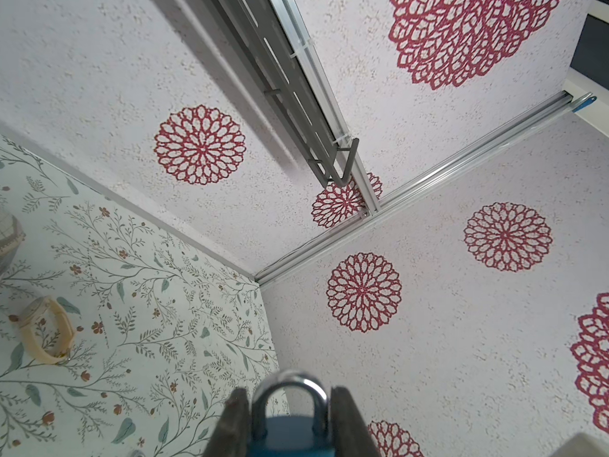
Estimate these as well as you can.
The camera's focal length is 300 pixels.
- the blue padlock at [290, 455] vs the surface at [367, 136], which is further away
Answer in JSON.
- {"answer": "surface at [367, 136]"}
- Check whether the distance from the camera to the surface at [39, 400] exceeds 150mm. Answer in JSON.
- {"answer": true}
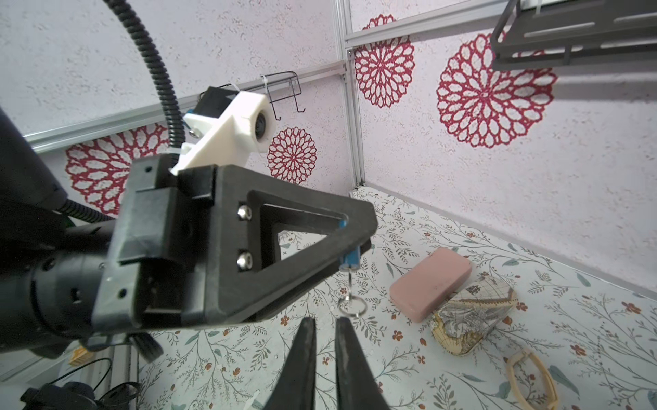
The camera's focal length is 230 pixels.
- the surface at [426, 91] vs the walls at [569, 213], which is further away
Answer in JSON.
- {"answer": "surface at [426, 91]"}
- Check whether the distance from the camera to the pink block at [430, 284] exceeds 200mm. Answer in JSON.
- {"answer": true}
